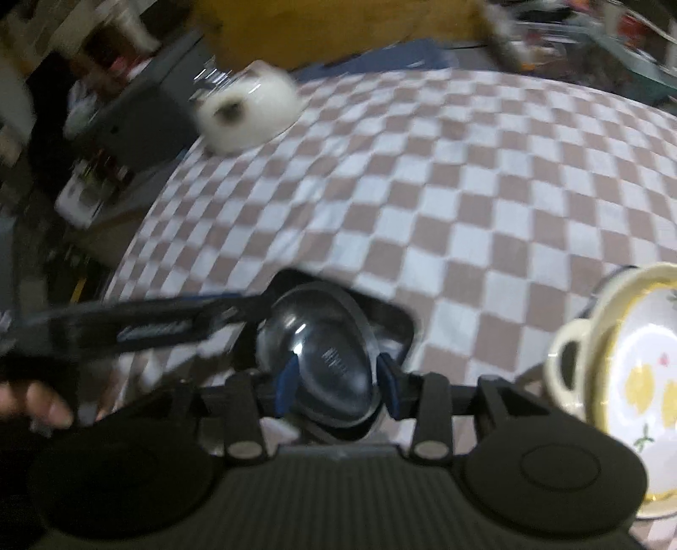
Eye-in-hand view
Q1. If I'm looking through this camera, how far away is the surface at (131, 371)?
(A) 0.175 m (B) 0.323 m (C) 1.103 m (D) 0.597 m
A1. B

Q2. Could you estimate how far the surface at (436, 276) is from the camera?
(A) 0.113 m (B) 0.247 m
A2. B

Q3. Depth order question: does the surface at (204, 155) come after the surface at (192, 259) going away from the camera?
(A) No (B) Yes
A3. B

